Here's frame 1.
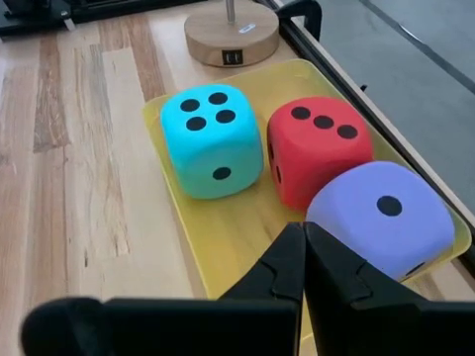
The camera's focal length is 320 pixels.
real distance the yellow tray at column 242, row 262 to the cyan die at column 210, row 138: 11.1 cm
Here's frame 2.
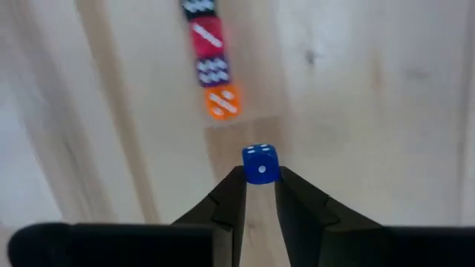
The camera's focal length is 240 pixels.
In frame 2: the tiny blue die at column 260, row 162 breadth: 1.4 cm
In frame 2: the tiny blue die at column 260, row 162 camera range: 9.8 cm
